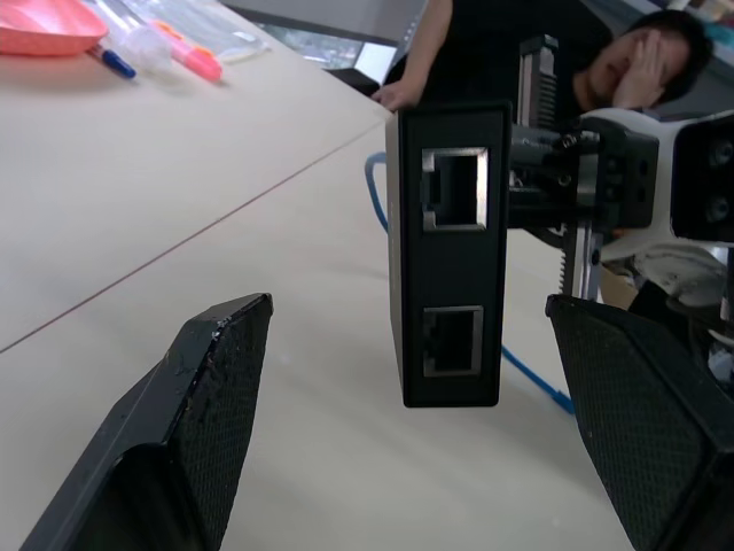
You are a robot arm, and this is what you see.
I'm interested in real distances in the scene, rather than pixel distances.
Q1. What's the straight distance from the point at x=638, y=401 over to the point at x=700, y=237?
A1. 104 mm

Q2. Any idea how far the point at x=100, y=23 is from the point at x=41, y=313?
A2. 311 mm

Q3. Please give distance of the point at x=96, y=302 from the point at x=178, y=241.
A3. 71 mm

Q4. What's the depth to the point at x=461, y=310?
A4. 92 mm

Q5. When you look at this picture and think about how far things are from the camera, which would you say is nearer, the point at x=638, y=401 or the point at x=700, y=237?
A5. The point at x=638, y=401

